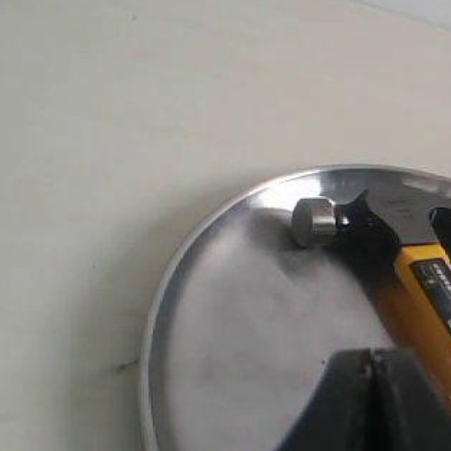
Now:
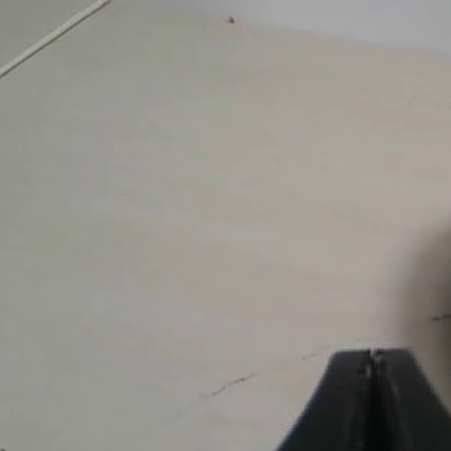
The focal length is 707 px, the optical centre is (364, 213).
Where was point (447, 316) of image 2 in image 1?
[135, 364]
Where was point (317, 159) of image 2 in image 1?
out of view
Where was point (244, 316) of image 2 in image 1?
out of view
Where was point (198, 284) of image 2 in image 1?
out of view
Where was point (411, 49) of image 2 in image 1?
out of view
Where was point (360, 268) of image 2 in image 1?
[12, 284]
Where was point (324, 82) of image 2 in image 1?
out of view
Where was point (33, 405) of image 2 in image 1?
out of view
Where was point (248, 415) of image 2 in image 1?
out of view
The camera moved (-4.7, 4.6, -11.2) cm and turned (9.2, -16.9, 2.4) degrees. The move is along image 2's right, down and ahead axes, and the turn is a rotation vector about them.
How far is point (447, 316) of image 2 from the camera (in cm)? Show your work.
Match in image 1: (135, 364)
Lens distortion: small
With the camera's turn undone = (135, 364) rotated by (-9.2, 16.9, -2.4) degrees = (355, 483)
Disparity in y = 483 − 316 = 167 px
Pixels from centre = 483 − 213 = 270 px
Depth = (focal length × move down − pixels from centre × move ahead) ÷ disparity = (707 × 4.6 − 270 × (-11.2)) ÷ 167 = (3252.2 − (-3024)) ÷ 167 = 6276.2 ÷ 167 = 37.6 cm
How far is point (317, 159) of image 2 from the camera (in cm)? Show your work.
Match in image 1: out of view, so can't triangulate
Depth by eye ≈ 50.1 cm
